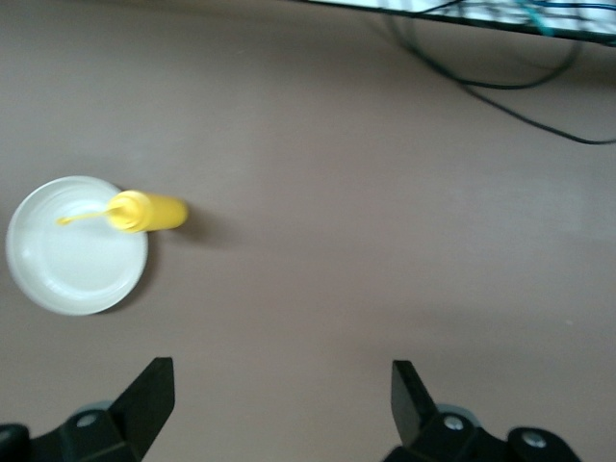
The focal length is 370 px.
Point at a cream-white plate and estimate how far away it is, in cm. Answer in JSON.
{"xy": [75, 269], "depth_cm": 55.1}
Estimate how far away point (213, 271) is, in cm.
55.8
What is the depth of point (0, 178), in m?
0.554
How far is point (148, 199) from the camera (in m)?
0.418
